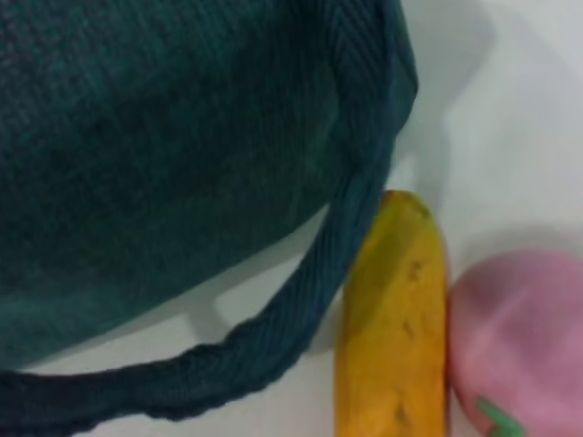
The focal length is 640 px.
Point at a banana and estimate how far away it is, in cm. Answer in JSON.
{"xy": [392, 331], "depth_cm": 21.9}
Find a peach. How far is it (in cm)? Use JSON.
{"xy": [519, 342], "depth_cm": 20.3}
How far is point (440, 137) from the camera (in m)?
0.27
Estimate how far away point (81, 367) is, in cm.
24.7
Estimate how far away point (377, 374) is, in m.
0.21
